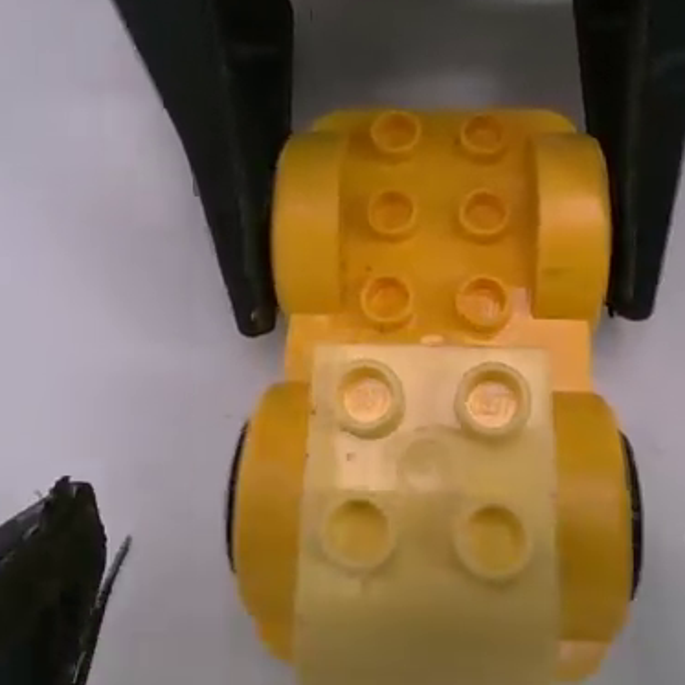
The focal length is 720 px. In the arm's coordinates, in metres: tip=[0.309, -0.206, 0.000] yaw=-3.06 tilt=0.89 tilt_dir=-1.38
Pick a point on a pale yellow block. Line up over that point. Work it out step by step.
Pale yellow block: at (430, 522)
Where the gripper would land: (388, 522)
Offset right in the image ≈ 0.006 m
Offset up in the image ≈ 0.000 m
Image right, in the arm's axes = (cos(yaw), sin(yaw)) = (cos(-3.06), sin(-3.06)) = (-0.997, -0.082)
Image up, in the arm's axes = (-sin(yaw), cos(yaw)) = (0.082, -0.997)
Move = offset right × image right + offset up × image up = 0.006 × (-0.997, -0.082) + 0.000 × (0.082, -0.997) = (-0.006, 0.000) m
New position = tip + move = (0.309, -0.206) + (-0.006, 0.000) = (0.303, -0.206) m
Distance to move = √((-0.006)² + 0.000²) = 0.006 m
Lined up already (within 0.02 m)? 0.006 < 0.02, so yes
